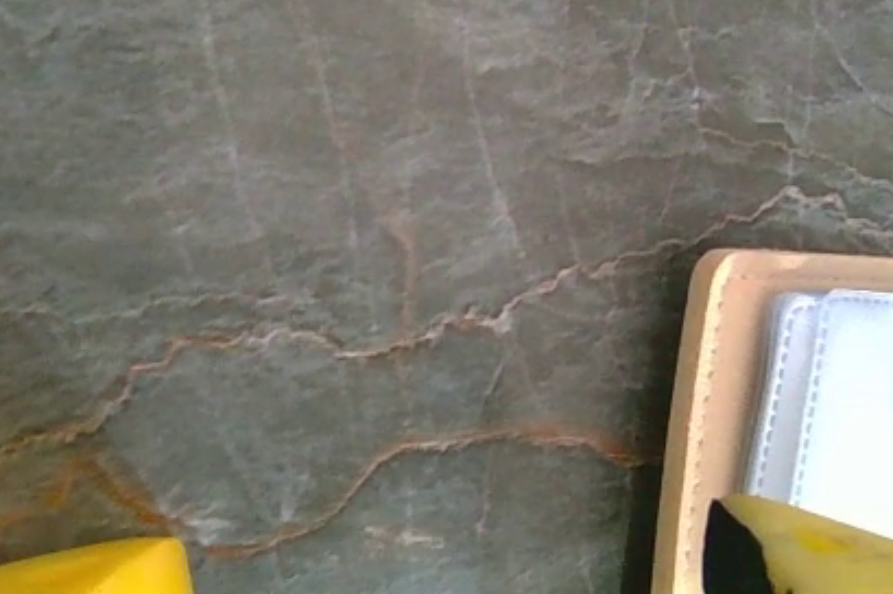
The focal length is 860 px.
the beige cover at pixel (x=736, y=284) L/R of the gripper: right
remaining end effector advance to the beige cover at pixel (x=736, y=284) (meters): 0.03
